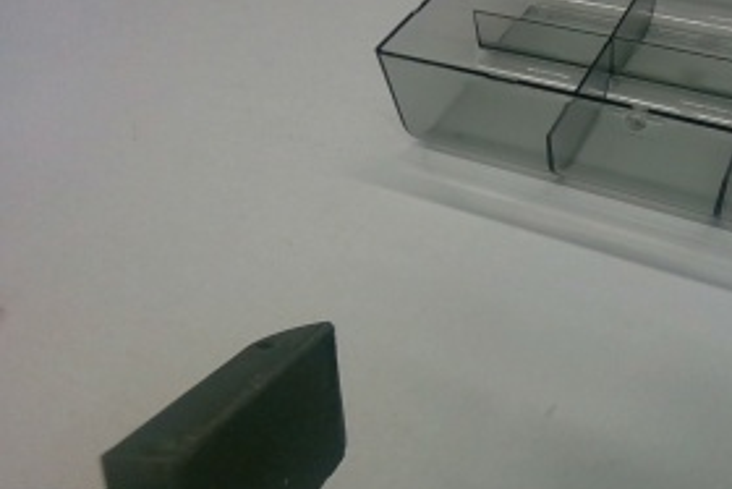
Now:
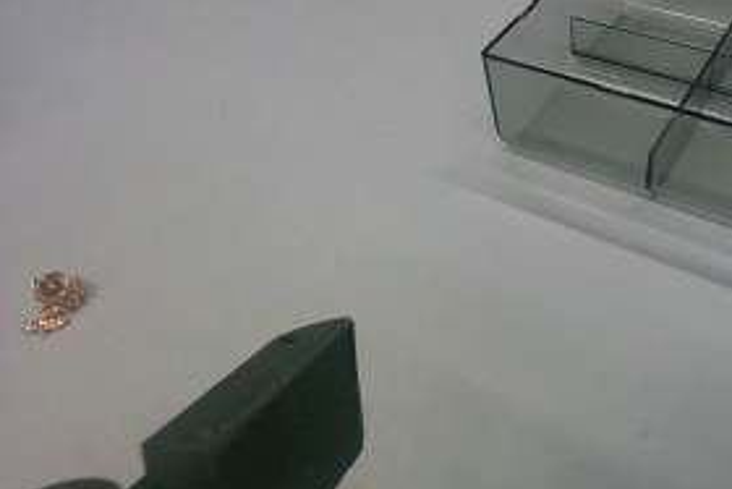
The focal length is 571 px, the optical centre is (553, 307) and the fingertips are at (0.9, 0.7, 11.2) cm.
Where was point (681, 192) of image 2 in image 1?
[585, 173]
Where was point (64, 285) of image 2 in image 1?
out of view
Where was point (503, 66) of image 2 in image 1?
[397, 62]
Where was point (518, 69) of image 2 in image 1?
[413, 63]
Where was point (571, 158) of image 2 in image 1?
[480, 148]
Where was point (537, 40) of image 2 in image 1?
[437, 35]
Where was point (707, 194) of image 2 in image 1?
[611, 174]
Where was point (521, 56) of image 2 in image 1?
[419, 51]
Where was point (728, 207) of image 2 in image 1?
[631, 185]
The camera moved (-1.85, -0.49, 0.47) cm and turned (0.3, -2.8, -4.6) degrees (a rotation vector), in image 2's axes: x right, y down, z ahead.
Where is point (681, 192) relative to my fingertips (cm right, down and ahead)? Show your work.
Match in image 1: (585, 173)
Lens distortion: small
With the camera's turn undone = (585, 173) rotated by (-0.3, 2.8, 4.6) degrees = (624, 180)
Shift in x = 624 − 681 = -57 px
Pixels from centre = 624 − 553 = 71 px
Depth = (focal length × move right − pixels from centre × move ahead) ÷ shift = (571 × (-1.85) − 71 × 0.47) ÷ (-57) = (-1056.35 − 33.37) ÷ (-57) = -1089.72 ÷ (-57) = 19.1 cm
Right of the camera = (x − centre x) × depth ÷ focal length = (681 − 553) × 19.1 ÷ 571 = 4.3 cm
Down from the camera = (y − centre y) × depth ÷ focal length = (192 − 307) × 19.1 ÷ 571 = -3.8 cm
From the fingertips = (right, down, depth) − fingertips = (4.3, -3.8, 19.1) − (0.9, 0.7, 11.2) = (3.4, -4.5, 7.9) cm
Would closing now pinch that exact spot? no
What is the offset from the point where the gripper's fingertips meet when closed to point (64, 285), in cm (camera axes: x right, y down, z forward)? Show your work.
Match in image 1: out of view, so can't triangulate
Depth ≈ 19.0 cm
Right of the camera ≈ -16.5 cm
Down from the camera ≈ -0.8 cm
From the fingertips = (right, down, depth) − fingertips = (-16.5, -0.8, 19.0) − (0.9, 0.7, 11.2) = (-17.4, -1.5, 7.8) cm
Would closing now pinch that exact spot? no
